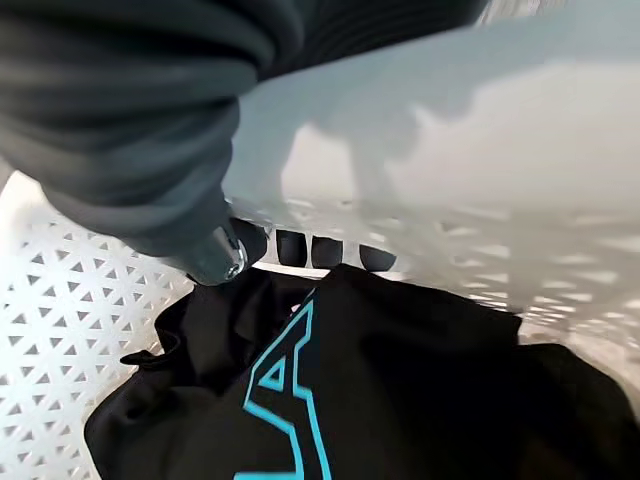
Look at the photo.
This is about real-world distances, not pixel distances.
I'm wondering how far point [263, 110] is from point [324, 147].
About 1.6 cm
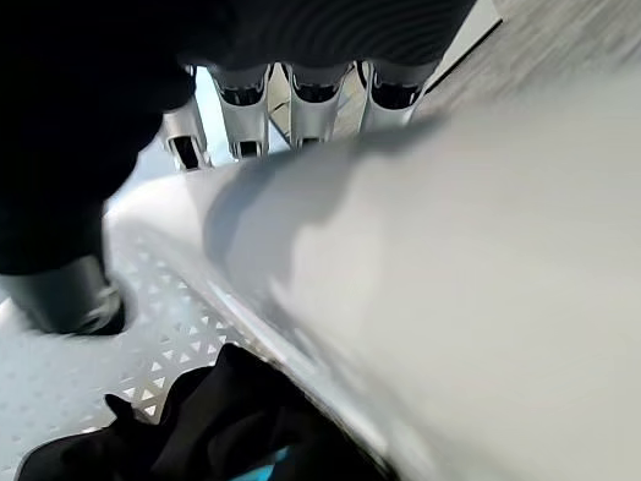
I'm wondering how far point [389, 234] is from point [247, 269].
About 3.2 cm
